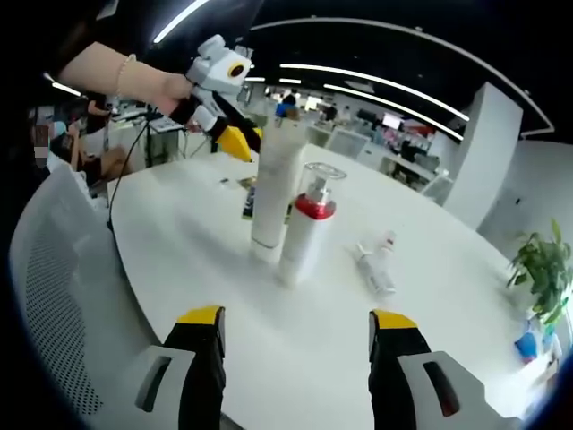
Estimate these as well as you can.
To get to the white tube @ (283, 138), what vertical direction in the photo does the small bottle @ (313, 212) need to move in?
up

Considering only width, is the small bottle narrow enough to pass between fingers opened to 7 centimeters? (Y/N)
Y

